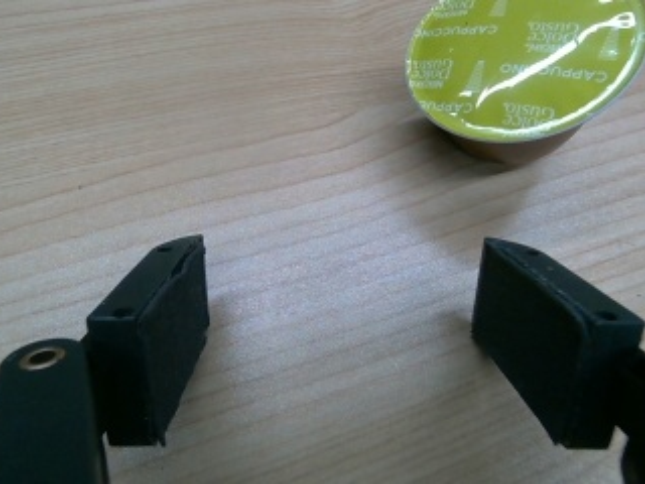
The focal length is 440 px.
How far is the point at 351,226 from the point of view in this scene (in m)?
0.123

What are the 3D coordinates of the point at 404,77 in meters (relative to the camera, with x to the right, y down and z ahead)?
(0.028, -0.057, 0.154)

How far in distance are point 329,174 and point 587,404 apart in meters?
0.088

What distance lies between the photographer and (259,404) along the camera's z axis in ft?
0.321

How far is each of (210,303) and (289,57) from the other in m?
0.096

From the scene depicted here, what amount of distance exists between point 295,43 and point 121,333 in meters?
0.133

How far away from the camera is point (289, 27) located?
16.5 centimetres

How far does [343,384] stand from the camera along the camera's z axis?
101 millimetres

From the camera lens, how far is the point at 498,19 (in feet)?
0.368

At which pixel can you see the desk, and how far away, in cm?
(125, 132), 13.6 cm

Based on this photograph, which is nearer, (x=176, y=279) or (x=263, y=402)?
(x=176, y=279)

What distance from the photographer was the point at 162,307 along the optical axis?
2.70 inches

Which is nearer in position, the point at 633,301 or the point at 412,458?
the point at 412,458

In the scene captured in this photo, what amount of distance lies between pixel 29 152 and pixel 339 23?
118mm

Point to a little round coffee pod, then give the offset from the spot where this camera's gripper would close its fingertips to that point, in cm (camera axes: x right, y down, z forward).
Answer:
(529, 65), offset (4.5, -4.9, -0.8)

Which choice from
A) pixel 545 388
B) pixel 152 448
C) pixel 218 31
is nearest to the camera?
pixel 545 388

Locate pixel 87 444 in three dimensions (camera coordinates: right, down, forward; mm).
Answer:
(-25, 22, 46)

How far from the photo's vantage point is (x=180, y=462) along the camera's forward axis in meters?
0.091

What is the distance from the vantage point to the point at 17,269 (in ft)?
0.364
